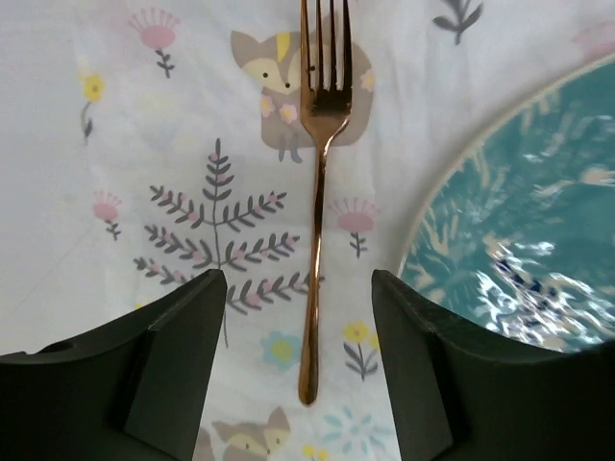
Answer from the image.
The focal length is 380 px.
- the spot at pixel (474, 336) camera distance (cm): 8.0
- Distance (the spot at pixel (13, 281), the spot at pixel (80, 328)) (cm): 5.5
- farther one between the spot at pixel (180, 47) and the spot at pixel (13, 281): spot at pixel (13, 281)
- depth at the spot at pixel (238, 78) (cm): 17.4
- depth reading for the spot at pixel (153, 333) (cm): 8.4
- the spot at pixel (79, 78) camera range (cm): 19.2
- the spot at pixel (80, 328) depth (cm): 24.7
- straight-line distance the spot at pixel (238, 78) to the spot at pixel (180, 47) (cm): 3.2
